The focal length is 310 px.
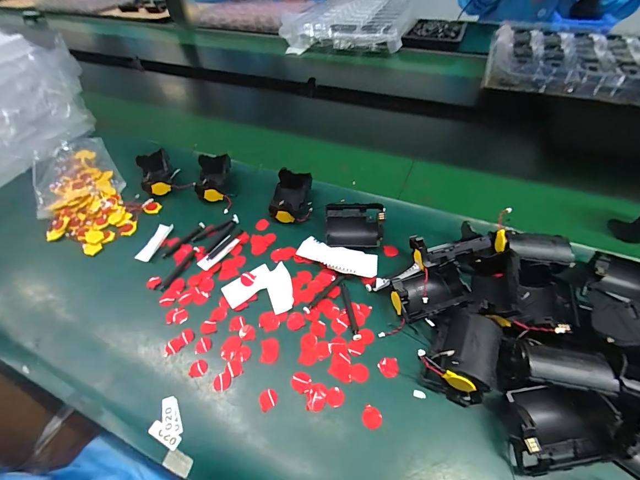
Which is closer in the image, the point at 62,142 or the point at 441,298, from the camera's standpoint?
the point at 441,298

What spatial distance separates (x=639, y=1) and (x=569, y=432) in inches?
45.36

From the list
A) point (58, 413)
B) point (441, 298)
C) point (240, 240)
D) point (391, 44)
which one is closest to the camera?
point (441, 298)

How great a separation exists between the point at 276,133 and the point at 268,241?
0.315m

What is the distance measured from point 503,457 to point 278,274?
0.848 ft

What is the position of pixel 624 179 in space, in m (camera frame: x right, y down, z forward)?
(0.474, -0.095, 0.490)

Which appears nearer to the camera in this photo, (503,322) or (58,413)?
(503,322)

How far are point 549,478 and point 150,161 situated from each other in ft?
1.919

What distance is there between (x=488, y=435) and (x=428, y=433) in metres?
0.048

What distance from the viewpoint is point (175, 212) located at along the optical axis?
17.68 inches

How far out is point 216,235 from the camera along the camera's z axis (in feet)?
1.359

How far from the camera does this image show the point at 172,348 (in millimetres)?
314

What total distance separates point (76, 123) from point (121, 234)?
0.306 meters

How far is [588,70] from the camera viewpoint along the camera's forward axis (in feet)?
1.822

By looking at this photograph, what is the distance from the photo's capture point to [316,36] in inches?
33.47

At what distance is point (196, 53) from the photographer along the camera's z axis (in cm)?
103.4

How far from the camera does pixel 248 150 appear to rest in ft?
2.304

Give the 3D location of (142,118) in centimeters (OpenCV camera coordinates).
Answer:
(-40.1, -27.5, 70.9)

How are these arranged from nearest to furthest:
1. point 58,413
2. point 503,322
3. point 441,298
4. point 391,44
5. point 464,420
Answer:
point 464,420 → point 503,322 → point 441,298 → point 58,413 → point 391,44

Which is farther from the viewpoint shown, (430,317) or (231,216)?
(231,216)

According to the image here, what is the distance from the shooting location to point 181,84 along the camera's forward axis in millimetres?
847

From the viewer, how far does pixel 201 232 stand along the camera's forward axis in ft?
1.359

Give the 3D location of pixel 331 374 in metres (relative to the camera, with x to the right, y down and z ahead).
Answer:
(0.010, 0.125, 0.292)
